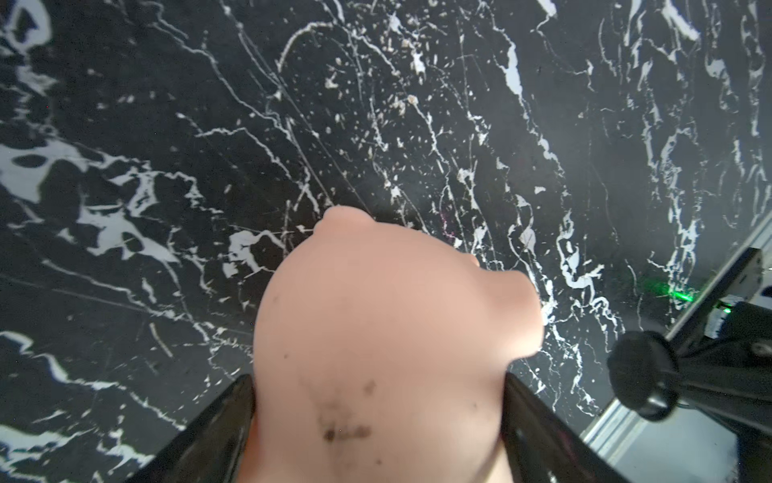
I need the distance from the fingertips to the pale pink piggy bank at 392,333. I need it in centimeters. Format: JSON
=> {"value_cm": 4}
